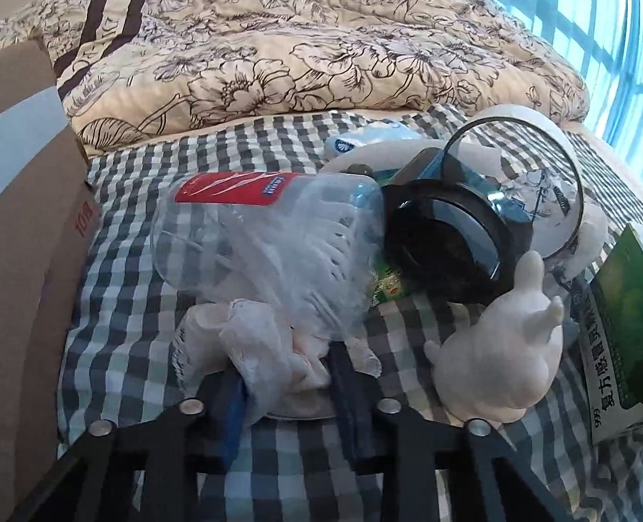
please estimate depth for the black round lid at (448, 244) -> 12.2 cm
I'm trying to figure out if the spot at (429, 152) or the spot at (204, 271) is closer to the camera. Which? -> the spot at (204, 271)
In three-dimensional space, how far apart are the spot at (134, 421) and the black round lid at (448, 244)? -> 14.9 cm
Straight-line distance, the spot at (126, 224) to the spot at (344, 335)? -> 17.5 cm
